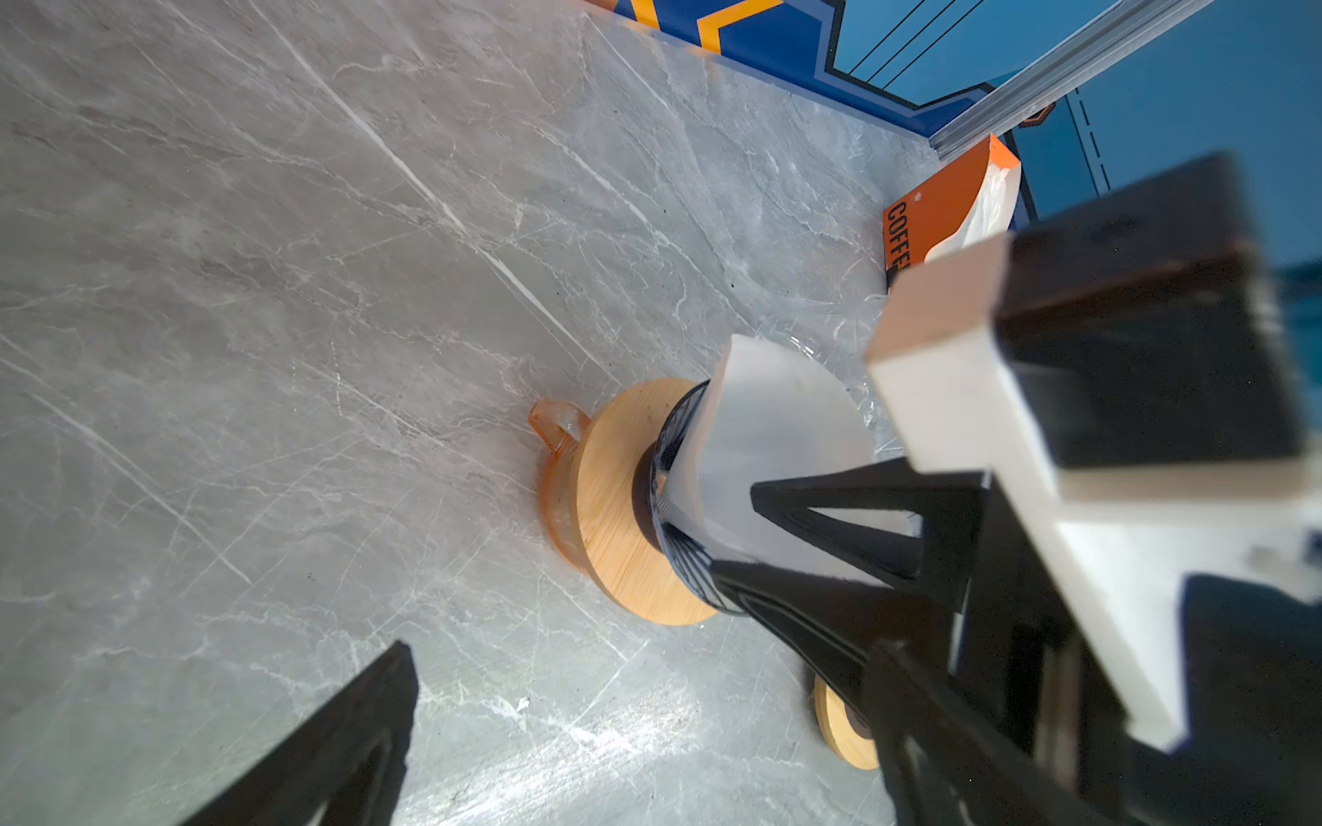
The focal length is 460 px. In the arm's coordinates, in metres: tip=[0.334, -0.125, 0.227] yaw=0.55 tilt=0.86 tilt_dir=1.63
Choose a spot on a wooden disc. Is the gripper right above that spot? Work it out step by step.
Wooden disc: pixel (622, 523)
Where the gripper would land: (464, 587)
Offset right in the picture: about 0.055 m
Offset up in the picture: about 0.032 m
Picture right, in the arm's axes = (cos(yaw), sin(yaw)) = (cos(0.55), sin(0.55)) = (0.853, 0.523)
Picture up, in the arm's axes = (-sin(yaw), cos(yaw)) = (-0.523, 0.853)
Move = offset right * picture right + offset up * picture up = 0.055 * (0.853, 0.523) + 0.032 * (-0.523, 0.853) = (0.030, 0.056) m
New position = tip + move = (0.334, -0.125) + (0.030, 0.056) = (0.364, -0.069) m
Distance to move = sqrt(0.030^2 + 0.056^2) = 0.064 m
Lined up (within 0.02 m)? 0.064 >= 0.02, so no
